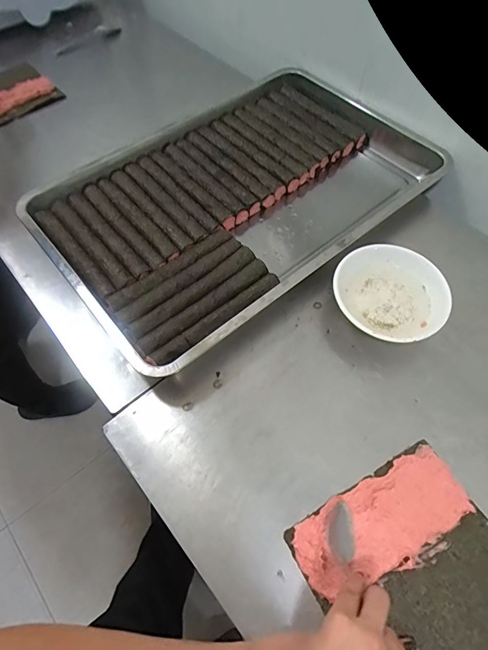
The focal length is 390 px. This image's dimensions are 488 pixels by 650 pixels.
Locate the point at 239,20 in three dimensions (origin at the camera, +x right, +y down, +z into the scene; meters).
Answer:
(-0.011, -0.676, 0.865)

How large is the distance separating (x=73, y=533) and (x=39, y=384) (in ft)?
1.434

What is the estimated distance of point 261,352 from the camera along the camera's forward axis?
1.652ft

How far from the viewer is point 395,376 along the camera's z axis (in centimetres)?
48.8

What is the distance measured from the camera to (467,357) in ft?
1.645

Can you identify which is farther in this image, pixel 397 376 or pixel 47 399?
pixel 47 399

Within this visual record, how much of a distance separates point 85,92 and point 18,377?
2.523 feet

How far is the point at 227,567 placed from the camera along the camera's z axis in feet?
1.280

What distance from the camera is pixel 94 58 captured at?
81.9 centimetres

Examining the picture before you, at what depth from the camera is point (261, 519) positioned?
40.9 cm

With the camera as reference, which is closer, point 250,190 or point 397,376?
point 397,376

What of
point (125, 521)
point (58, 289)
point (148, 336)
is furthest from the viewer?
point (125, 521)

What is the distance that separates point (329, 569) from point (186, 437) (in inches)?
7.74

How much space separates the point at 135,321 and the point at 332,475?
11.72 inches

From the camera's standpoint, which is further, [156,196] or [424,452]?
[156,196]

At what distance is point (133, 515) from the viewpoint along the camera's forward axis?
1.137 meters

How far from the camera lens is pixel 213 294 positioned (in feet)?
1.685

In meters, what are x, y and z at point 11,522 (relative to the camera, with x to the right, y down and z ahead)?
(-0.659, 0.561, 1.104)

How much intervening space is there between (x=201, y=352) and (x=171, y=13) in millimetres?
852

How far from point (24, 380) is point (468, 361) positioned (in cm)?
112.4

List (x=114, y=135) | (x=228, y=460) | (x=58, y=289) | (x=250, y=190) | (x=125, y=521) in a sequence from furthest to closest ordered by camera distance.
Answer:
1. (x=125, y=521)
2. (x=114, y=135)
3. (x=250, y=190)
4. (x=58, y=289)
5. (x=228, y=460)

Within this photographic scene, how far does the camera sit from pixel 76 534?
1109 millimetres

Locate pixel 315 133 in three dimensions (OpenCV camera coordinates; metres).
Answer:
(0.125, -0.333, 0.678)
